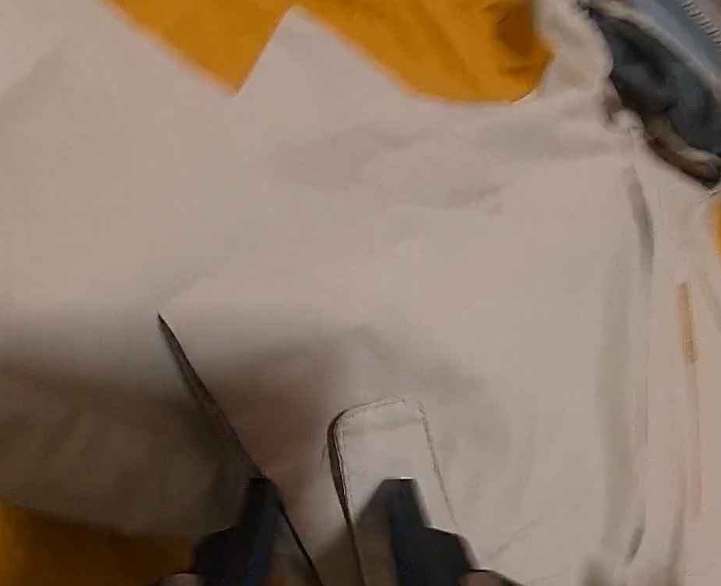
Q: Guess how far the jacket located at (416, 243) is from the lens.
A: Depth: 0.173 m.
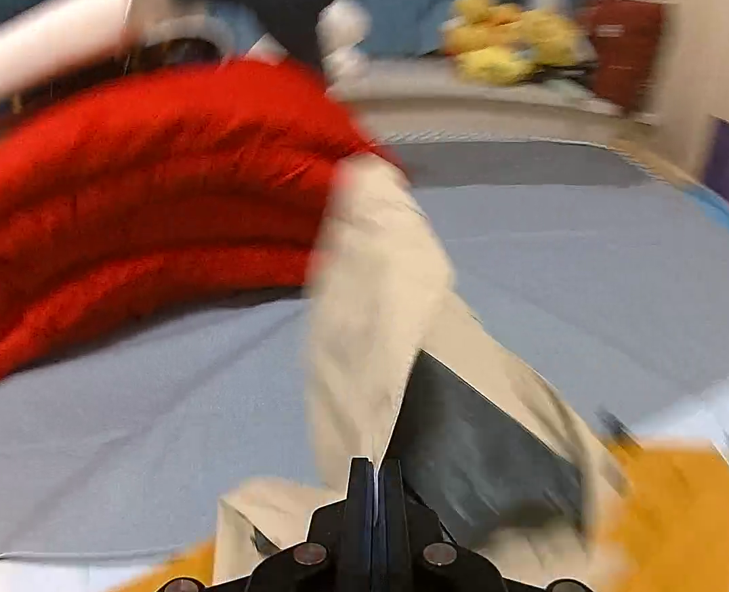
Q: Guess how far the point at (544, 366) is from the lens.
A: Depth: 0.377 m.
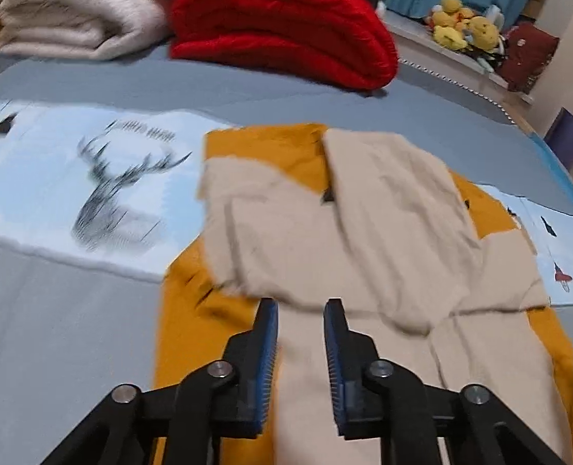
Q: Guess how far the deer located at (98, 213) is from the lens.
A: Depth: 0.347 m.
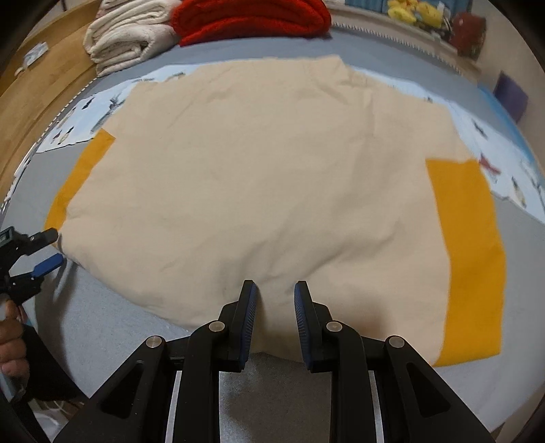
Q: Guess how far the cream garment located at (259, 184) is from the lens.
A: Depth: 0.163 m.
